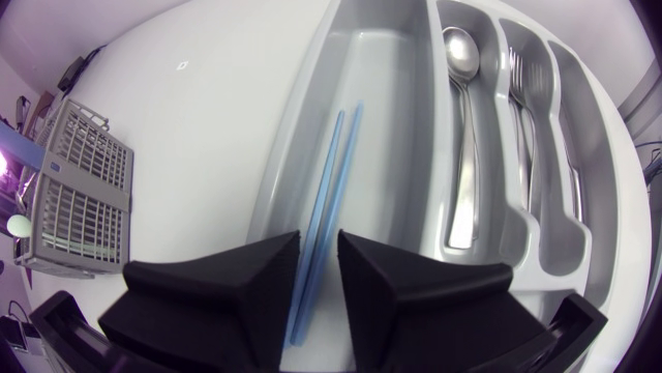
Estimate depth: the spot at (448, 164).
approx. 105 mm
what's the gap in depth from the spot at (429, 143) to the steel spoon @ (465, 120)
approx. 39 mm
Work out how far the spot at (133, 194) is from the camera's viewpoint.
approx. 193 mm
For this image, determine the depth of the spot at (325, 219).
approx. 154 mm
